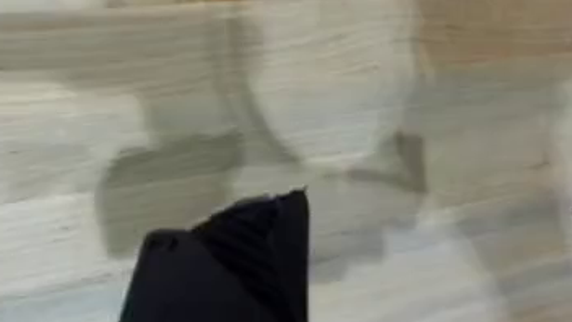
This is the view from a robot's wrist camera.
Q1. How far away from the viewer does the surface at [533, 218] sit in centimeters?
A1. About 40.1 cm.

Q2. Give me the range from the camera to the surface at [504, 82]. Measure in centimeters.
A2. About 38.1 cm.

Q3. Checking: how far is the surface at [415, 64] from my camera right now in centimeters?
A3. About 35.9 cm.

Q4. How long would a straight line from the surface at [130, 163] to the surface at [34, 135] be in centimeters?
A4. About 4.8 cm.

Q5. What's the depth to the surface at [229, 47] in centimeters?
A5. About 32.3 cm.

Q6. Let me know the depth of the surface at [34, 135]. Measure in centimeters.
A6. About 29.8 cm.

